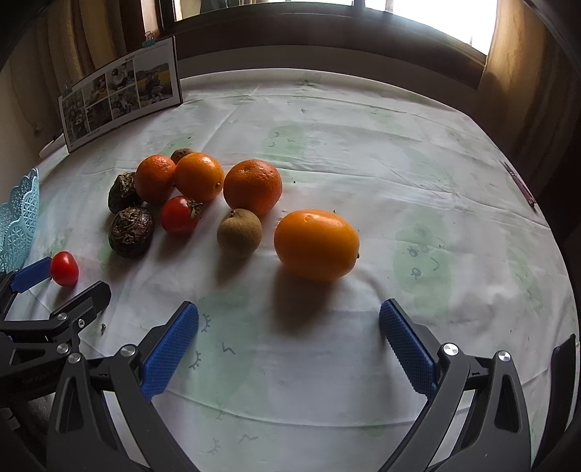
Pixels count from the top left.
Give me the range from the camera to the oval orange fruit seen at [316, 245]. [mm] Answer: I'd say 105mm.
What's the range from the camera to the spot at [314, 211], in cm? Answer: It's roughly 11.4cm from the lens.
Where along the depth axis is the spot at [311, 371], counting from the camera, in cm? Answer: Approximately 9.7cm.
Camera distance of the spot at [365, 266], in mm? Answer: Its depth is about 130mm.
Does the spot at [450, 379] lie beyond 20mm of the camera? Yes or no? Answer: Yes.
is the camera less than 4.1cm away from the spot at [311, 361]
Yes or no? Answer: No.
